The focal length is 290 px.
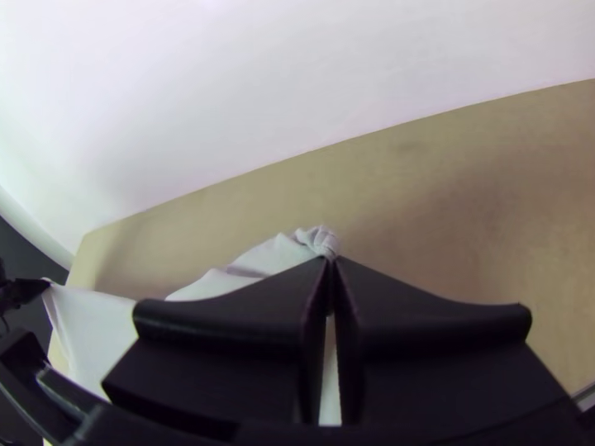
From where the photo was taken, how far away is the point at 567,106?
16.4 cm

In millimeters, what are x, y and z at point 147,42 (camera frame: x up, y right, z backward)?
(191, -176, -236)

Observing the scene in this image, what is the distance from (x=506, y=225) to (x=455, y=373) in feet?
0.59

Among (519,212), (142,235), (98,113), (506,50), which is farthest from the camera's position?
(142,235)

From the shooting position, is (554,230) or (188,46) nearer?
(554,230)

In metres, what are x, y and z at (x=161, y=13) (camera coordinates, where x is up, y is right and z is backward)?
(0.207, -0.150, -0.209)

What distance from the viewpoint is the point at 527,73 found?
20.0cm

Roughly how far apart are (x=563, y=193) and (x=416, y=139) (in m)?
0.15

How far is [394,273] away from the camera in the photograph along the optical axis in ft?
0.64

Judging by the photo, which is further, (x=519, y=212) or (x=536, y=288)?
(x=519, y=212)

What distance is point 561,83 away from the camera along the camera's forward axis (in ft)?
0.58

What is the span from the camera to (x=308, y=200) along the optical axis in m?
0.28

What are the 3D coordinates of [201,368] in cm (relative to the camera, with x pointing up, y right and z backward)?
(-2.3, -1.6, -3.9)

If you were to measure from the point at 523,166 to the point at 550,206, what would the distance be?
0.04 m

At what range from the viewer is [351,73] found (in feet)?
0.83

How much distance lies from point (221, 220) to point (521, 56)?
1.303ft

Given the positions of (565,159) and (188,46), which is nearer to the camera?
(565,159)

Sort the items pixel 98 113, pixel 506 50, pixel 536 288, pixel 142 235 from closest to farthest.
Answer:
pixel 536 288 < pixel 506 50 < pixel 98 113 < pixel 142 235

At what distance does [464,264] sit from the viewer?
0.17 metres

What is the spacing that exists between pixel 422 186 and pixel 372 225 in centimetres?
5.5

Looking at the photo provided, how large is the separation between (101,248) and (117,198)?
0.15m

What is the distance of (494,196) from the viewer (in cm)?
17.8

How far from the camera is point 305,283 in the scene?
0.07 meters
